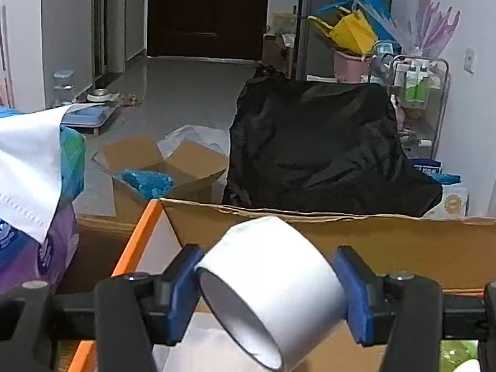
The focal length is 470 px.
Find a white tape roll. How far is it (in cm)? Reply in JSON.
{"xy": [271, 290], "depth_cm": 11.5}
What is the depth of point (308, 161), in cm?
136.0
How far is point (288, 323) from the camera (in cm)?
11.3
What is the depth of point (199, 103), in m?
3.190
